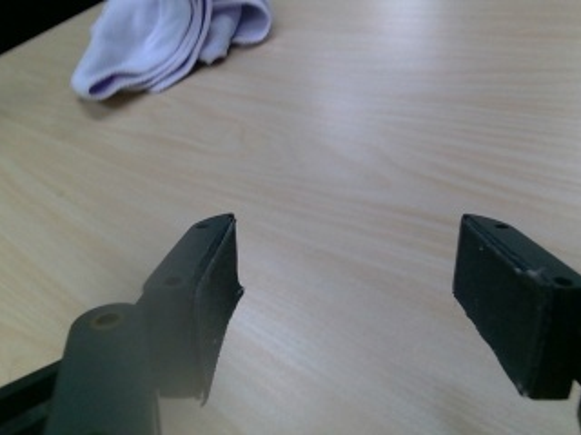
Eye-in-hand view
**I'm checking: the cloth at [169, 42] further than 17 centimetres from the camera?
(a) Yes (b) No**
a

**Tell me how far into the scene the spot at pixel [240, 334] sits, measured from the camera.
(a) 16.8 centimetres (b) 26.5 centimetres (c) 65.8 centimetres (d) 41.8 centimetres**
a

**in the picture how much farther away the spot at pixel [487, 86] is than the spot at pixel [324, 386]
(a) 9.9 centimetres (b) 3.4 centimetres (c) 2.0 centimetres (d) 5.8 centimetres**
a

**Need depth of the spot at pixel [313, 58] from the camera.
(a) 9.2 centimetres (b) 32.5 centimetres (c) 17.3 centimetres (d) 4.9 centimetres**
b

**Tell me the distance between the camera and the spot at pixel [525, 276].
(a) 6.9 centimetres (b) 13.0 centimetres**
a

**which one closer to camera, the spot at pixel [120, 111] or the spot at pixel [482, 292]?
(a) the spot at pixel [482, 292] (b) the spot at pixel [120, 111]**
a

